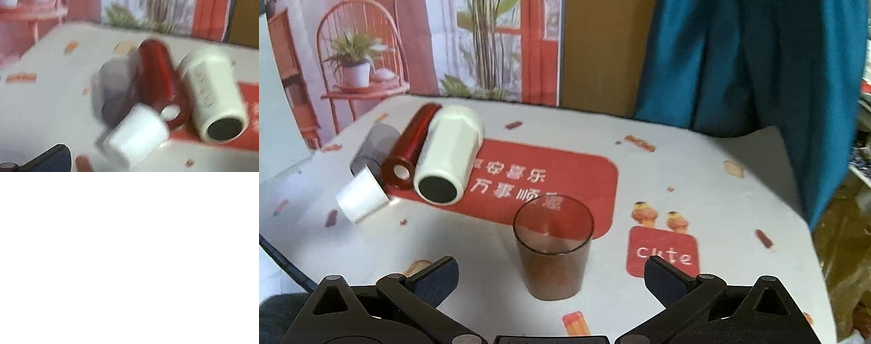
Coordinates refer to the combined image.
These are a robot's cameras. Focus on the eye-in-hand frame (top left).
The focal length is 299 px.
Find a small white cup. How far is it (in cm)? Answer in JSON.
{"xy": [135, 137], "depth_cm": 35.7}
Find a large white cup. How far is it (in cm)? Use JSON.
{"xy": [212, 96], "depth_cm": 40.3}
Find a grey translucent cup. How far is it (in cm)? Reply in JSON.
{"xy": [112, 92], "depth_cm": 41.4}
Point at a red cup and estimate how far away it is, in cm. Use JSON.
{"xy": [156, 72], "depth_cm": 47.0}
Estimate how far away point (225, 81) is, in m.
0.424
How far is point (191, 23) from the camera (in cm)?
89.5
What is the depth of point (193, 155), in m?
0.400
